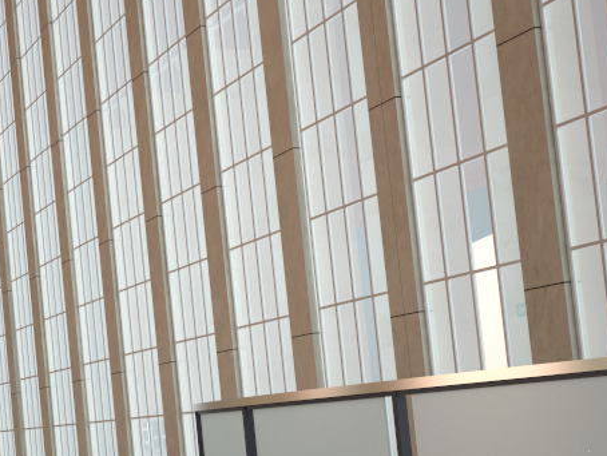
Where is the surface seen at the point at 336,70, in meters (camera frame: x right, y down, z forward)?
(0.55, -2.77, 21.54)

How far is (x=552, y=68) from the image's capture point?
1682 centimetres

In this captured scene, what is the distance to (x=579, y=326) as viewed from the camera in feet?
53.6

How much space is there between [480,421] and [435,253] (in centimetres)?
1058

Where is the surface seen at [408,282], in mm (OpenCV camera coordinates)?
(1680, 899, 19454)

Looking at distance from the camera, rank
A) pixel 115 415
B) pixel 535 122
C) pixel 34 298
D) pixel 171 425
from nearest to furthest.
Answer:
pixel 535 122, pixel 171 425, pixel 115 415, pixel 34 298

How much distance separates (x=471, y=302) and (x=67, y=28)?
19164mm

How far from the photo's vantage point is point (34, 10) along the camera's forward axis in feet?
119

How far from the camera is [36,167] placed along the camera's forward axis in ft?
120

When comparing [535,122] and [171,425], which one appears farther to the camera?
[171,425]

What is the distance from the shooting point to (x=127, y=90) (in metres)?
30.0

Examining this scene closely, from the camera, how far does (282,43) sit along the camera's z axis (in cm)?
2289

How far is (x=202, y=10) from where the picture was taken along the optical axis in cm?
2601

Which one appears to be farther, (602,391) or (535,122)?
(535,122)

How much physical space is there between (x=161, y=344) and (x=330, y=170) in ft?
27.6

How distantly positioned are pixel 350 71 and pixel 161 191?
849 cm

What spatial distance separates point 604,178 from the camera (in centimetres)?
1598

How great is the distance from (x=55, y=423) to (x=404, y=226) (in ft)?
64.7

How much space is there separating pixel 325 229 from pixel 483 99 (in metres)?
4.82

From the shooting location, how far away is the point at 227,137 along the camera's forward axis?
2524 centimetres

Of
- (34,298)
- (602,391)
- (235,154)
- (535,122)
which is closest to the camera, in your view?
(602,391)

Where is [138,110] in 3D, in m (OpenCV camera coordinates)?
(-4.03, -2.87, 29.03)
